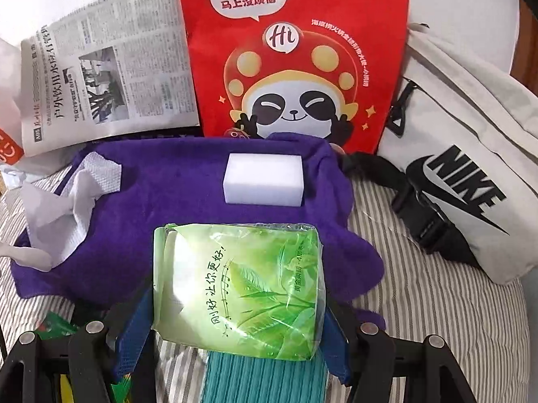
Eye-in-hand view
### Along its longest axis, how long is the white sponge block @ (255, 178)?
7.9 centimetres

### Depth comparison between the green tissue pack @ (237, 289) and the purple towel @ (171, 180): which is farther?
the purple towel

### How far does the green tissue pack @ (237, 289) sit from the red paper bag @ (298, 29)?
23.7 centimetres

